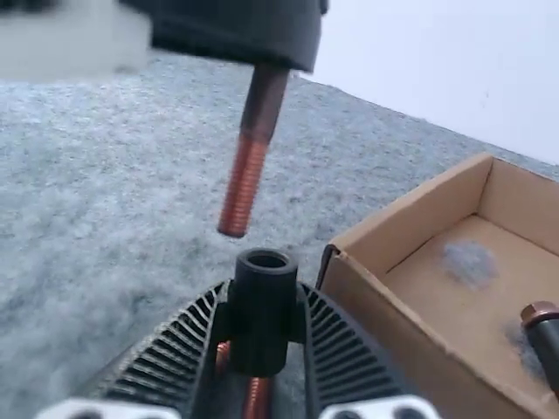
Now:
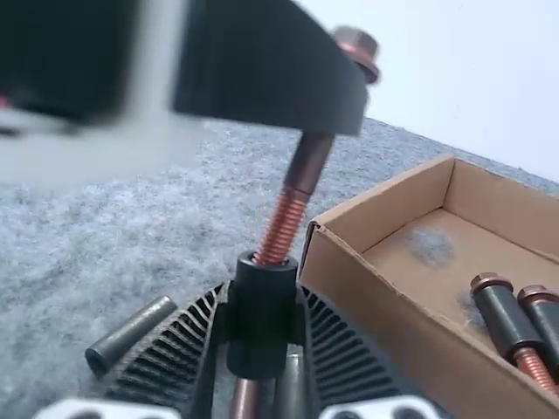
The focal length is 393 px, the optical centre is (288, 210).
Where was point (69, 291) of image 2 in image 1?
[30, 328]
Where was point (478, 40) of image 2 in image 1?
[513, 20]
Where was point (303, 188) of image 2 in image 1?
moved
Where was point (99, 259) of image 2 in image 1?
[69, 285]
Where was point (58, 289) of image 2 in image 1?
[17, 326]
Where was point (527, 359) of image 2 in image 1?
out of view
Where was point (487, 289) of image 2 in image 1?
[545, 324]
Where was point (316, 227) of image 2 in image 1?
[335, 252]
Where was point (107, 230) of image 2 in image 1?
[83, 246]
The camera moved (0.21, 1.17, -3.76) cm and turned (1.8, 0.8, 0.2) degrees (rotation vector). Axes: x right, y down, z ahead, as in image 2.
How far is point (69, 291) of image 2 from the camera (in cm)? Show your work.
Match in image 1: (30, 328)
Lens distortion: small
Corrected for the turn = (30, 328) rotated by (-1.8, -0.8, -0.2) degrees = (20, 344)
Disparity in y = 344 - 291 = 53 px
Pixels from centre = 344 - 210 = 134 px
Depth = (focal length * move down - pixels from centre * move ahead) / disparity = (393 * 1.17 - 134 * (-3.76)) / 53 = (459.81 - (-503.84)) / 53 = 963.65 / 53 = 18.2 cm
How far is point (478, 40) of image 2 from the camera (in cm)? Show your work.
Match in image 1: (513, 20)
Lens distortion: small
Corrected for the turn = (513, 20) rotated by (-1.8, -0.8, -0.2) degrees = (502, 36)
Disparity in x = 502 - 478 = 24 px
Pixels from centre = 502 - 288 = 214 px
Depth = (focal length * move right - pixels from centre * move ahead) / disparity = (393 * 0.21 - 214 * (-3.76)) / 24 = (82.53 - (-804.64)) / 24 = 887.17 / 24 = 37.0 cm
